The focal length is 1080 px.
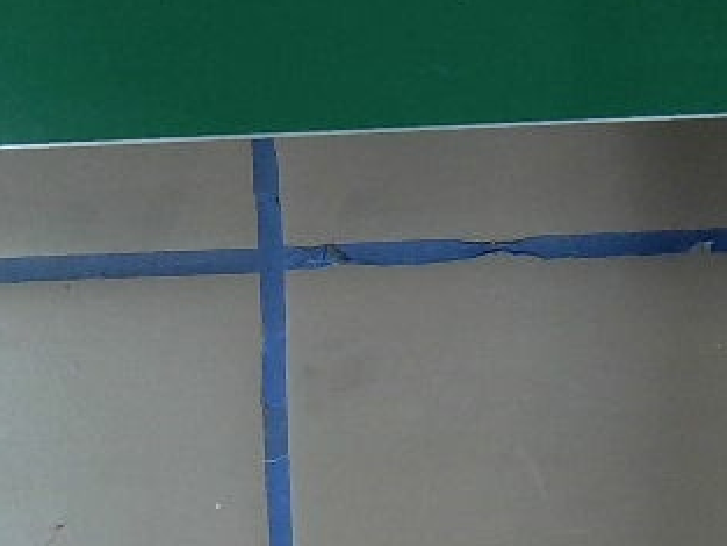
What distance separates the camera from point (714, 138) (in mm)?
453

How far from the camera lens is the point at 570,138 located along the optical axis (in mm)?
447

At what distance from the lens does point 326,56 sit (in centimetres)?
36.1

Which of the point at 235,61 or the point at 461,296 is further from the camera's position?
the point at 461,296

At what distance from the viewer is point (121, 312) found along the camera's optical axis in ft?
1.426

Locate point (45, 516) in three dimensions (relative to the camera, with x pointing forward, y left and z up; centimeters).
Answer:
(44.0, 13.4, -10.2)

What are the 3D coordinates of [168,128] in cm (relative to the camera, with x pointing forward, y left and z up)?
(35.7, 6.4, 4.7)

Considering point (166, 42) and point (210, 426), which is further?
point (210, 426)

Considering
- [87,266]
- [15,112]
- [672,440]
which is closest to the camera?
[15,112]

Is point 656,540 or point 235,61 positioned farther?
point 656,540

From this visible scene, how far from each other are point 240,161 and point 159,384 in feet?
0.317

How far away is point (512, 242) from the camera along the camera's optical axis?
17.67 inches

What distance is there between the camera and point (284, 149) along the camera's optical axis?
1.427 feet

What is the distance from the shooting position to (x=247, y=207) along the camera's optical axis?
436 mm

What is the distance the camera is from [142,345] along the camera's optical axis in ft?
1.434

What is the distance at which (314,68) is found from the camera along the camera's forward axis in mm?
361

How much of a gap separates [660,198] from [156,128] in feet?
0.696

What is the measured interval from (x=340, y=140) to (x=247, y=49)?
3.39 inches

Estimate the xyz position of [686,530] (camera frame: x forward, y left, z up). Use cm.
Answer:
(47.0, -14.0, -11.2)

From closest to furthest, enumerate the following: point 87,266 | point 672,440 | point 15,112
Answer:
1. point 15,112
2. point 87,266
3. point 672,440

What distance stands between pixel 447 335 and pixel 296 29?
14.9 cm

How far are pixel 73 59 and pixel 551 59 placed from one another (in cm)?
15.6

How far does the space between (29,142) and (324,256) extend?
133 millimetres
